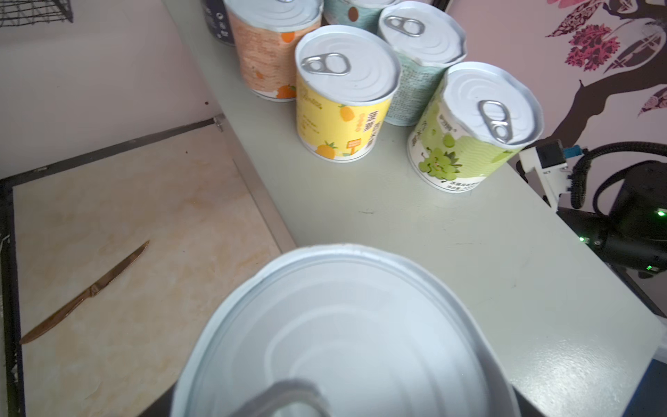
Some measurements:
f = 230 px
From this vantage point, how far off is point (x=153, y=28)?
roughly 445 mm
Give an estimate of the distance between point (x=444, y=136) and point (x=425, y=127).
roughly 21 mm
i need the depth for point (x=591, y=215)
roughly 309 mm
How far apart are point (x=153, y=28) and point (x=591, y=215) in real space, point to point?
roughly 775 mm
